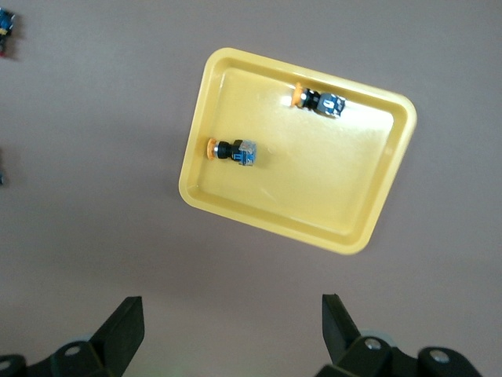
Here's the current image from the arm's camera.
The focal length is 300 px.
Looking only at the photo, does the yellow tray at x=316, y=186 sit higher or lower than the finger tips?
Higher
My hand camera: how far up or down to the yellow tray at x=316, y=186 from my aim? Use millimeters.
Up by 24 mm
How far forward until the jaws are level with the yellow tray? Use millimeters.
354 mm
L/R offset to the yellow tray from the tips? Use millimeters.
Right by 122 mm
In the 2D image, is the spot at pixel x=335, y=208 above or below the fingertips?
Above
